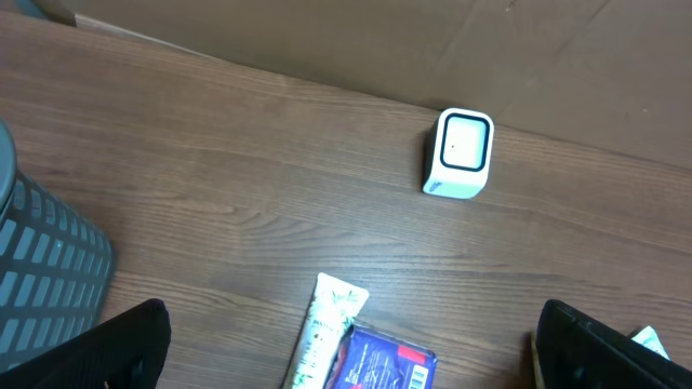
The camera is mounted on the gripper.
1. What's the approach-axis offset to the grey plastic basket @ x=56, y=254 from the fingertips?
200 mm
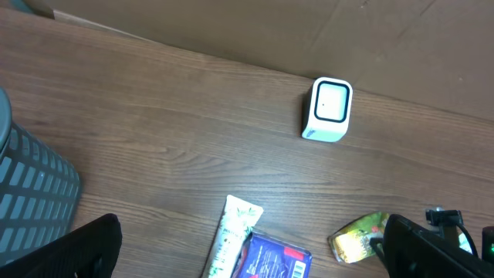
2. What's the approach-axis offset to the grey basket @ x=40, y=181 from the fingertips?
203 mm
